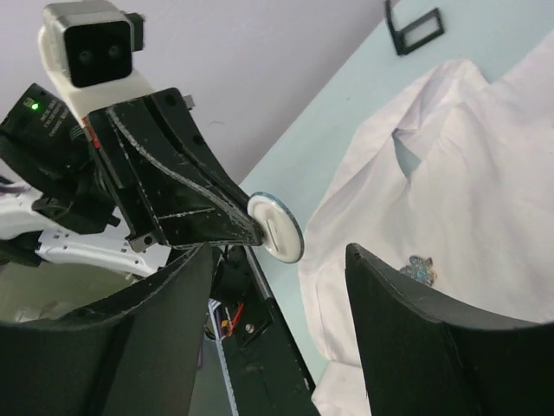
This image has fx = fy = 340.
[request] Quick one: is the gripper right or left of the small glittery ornament in the frame?
[reply] left
[request] Which way across the photo must the small glittery ornament be dragged so that it reaches the brooch? Answer right or left.
[reply] left
[request] The brooch stays put while the small glittery ornament is moved to it. Is that move closer to the camera or farther from the camera?
[reply] closer
